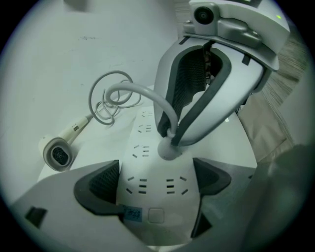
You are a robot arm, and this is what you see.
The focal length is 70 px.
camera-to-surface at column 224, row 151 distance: 10 centimeters.
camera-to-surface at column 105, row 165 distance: 7 centimeters.
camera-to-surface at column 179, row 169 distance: 8 centimeters.
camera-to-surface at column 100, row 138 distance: 15 centimeters.
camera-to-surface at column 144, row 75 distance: 53 centimeters.
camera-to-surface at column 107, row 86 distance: 29 centimeters.
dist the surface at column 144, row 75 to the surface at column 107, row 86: 35 centimeters.
